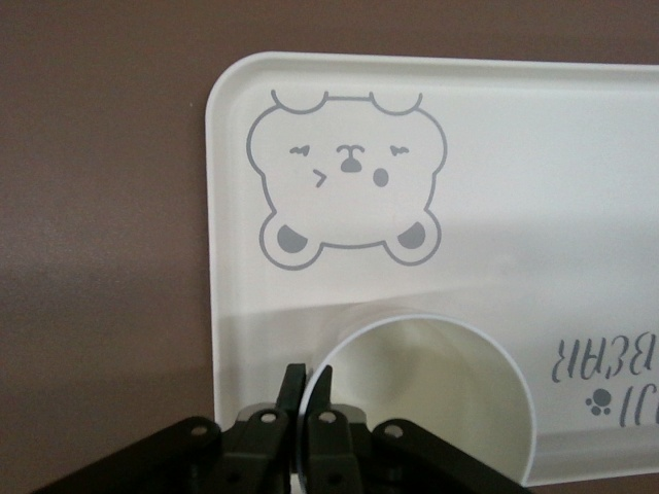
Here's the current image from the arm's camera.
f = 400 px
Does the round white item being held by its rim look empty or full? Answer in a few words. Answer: It looks empty.
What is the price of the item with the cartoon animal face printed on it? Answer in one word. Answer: Unknown
The tray @ (516,186) is how far from the surface at (496,295) (centimetres)? Answer: 6.0 centimetres.
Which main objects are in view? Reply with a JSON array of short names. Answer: ["cup", "tray", "gripper"]
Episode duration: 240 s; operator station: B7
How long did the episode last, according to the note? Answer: The episode lasted 240 s.
